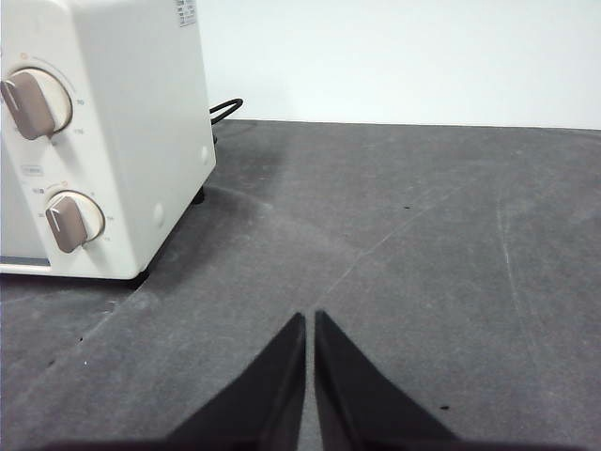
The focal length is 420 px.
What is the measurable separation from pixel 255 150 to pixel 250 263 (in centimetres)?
26.7

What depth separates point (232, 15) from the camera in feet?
2.08

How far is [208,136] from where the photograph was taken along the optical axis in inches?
17.35

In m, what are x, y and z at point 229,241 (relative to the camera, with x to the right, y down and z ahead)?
(-0.072, 0.016, 0.391)

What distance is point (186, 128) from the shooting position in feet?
1.23

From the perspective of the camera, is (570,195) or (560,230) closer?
(560,230)

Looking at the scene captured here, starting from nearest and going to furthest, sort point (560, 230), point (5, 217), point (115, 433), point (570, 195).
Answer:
point (115, 433) < point (5, 217) < point (560, 230) < point (570, 195)

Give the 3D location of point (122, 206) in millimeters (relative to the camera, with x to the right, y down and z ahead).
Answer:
(-119, -12, 273)

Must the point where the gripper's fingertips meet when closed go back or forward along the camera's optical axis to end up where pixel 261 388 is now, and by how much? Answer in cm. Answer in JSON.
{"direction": "back", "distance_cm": 4.3}

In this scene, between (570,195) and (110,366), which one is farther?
(570,195)

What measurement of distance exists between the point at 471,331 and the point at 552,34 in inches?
20.58

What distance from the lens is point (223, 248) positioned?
38.0 centimetres

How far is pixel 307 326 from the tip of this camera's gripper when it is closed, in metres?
0.18

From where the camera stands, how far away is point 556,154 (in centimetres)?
58.0

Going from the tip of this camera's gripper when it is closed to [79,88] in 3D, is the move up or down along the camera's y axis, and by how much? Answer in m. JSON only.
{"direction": "up", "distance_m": 0.104}

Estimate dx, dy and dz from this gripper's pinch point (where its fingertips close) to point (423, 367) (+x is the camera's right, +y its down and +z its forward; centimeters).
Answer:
(7.1, 6.0, 14.3)

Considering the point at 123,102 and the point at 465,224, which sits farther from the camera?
the point at 465,224

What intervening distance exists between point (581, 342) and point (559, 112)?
500mm

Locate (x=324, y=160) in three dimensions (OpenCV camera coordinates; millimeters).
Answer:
(22, -85, 560)

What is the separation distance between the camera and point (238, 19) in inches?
24.98

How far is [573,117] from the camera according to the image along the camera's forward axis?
26.17 inches

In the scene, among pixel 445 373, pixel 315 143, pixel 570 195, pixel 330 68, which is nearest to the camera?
pixel 445 373

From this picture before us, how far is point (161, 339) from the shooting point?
0.937ft

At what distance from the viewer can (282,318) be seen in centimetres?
30.4

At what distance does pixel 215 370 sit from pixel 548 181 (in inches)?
17.38

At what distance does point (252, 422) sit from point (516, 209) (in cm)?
44.1

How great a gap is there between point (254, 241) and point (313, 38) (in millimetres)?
390
